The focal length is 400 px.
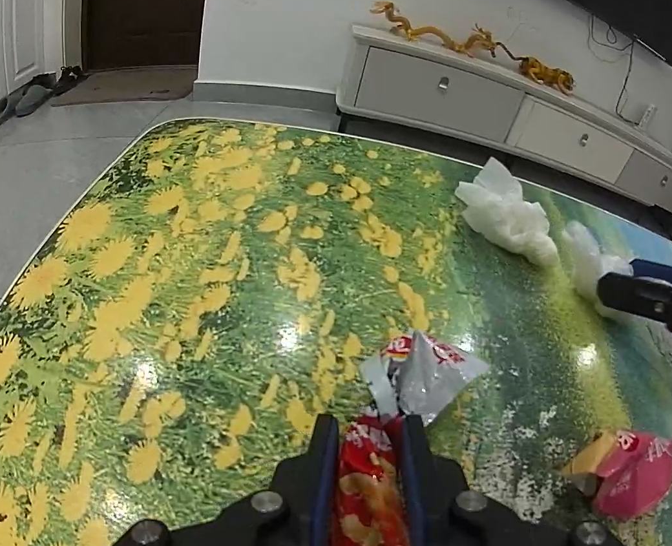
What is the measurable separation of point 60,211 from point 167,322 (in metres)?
1.079

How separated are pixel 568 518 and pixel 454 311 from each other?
0.356 feet

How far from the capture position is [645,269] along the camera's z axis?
196 mm

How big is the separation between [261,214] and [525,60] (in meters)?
1.578

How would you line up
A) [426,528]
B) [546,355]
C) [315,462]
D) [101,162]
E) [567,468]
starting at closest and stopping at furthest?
1. [426,528]
2. [315,462]
3. [567,468]
4. [546,355]
5. [101,162]

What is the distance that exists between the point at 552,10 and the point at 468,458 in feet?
5.914

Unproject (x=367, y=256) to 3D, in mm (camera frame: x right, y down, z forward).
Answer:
(16, -9, 204)

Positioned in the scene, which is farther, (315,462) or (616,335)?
(616,335)

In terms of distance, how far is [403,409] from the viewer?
0.116 meters

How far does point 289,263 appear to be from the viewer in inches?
7.50

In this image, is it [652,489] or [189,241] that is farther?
[189,241]

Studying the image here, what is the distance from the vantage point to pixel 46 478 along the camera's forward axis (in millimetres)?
97

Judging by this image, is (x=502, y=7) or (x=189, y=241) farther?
(x=502, y=7)

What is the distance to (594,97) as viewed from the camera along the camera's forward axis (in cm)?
143.4

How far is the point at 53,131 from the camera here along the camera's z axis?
1306 mm

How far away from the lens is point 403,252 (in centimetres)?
21.0

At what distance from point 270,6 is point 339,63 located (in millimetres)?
384

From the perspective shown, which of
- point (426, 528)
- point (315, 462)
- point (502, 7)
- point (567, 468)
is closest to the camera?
point (426, 528)

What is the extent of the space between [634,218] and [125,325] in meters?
2.107

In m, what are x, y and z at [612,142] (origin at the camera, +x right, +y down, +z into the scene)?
(1.131, -0.594, 1.309)

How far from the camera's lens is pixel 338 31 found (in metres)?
1.391

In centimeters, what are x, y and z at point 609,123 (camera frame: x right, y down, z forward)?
(108.3, -65.5, 126.0)

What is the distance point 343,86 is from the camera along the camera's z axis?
129.5cm
